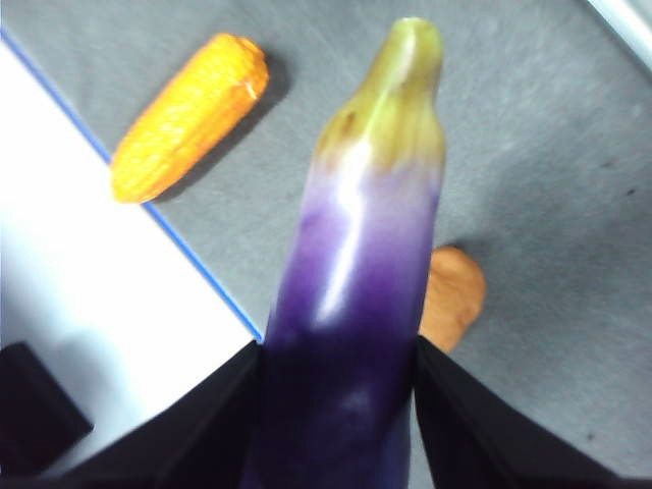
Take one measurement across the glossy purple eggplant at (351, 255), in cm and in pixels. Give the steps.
True span ~ 3.3 cm
Edges: (293, 249), (428, 265)
Span in pixels = sqrt((428 - 293)**2 + (265 - 249)**2) = 136 px
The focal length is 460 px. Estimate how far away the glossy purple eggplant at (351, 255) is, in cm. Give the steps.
Depth = focal length * true span / span in pixels = 460 * 3.3 / 136 = 11.2 cm
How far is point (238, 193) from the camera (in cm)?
32.5
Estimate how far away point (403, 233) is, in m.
0.11
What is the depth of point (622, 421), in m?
0.30
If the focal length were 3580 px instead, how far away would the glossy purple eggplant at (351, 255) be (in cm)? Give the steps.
Depth = focal length * true span / span in pixels = 3580 * 3.3 / 136 = 86.9 cm
